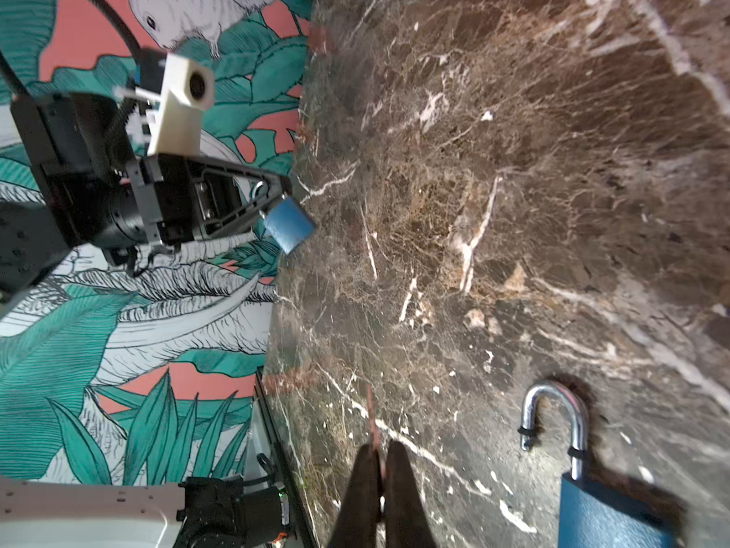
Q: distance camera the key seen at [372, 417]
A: Depth: 0.279 meters.
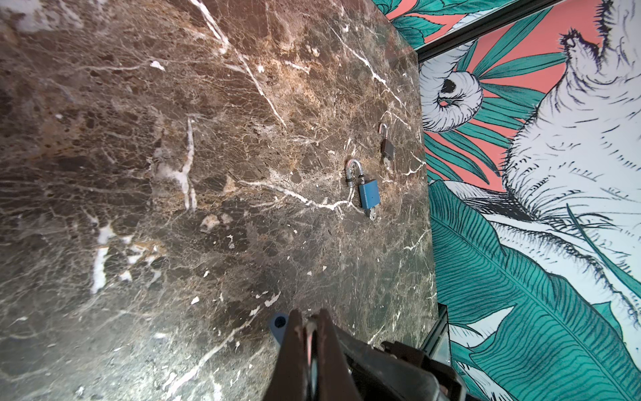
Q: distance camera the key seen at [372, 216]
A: Depth: 0.388 meters.
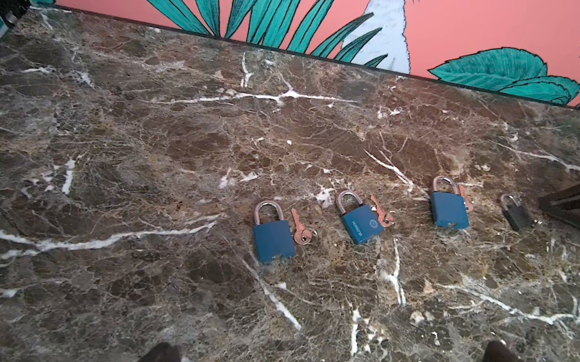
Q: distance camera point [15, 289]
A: Depth: 0.282 meters.
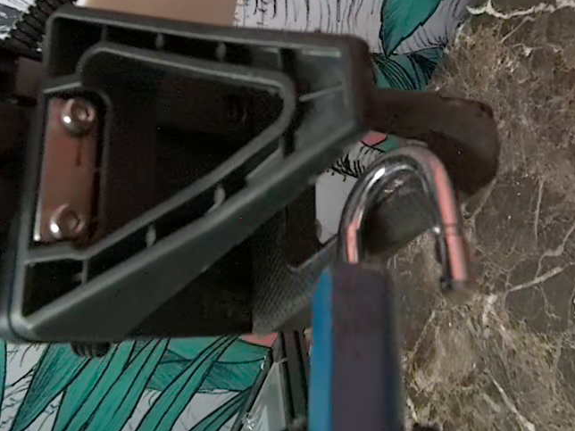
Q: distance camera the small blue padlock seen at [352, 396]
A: Depth: 0.083 meters.
